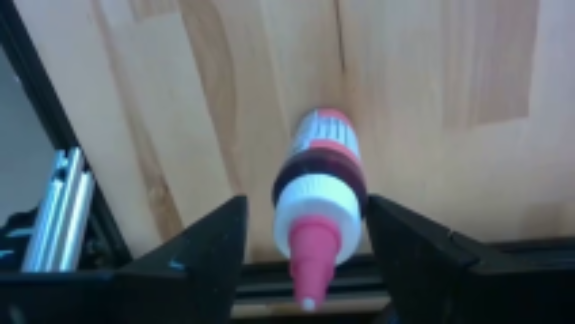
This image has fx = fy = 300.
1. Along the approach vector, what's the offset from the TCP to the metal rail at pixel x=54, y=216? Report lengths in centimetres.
6.0 cm along the approach axis.
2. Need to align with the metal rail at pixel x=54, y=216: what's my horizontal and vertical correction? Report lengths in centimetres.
15.4 cm to the left and 3.9 cm down in the tool frame.
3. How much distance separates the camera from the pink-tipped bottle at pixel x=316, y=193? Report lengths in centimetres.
Looks like 8.5 cm.
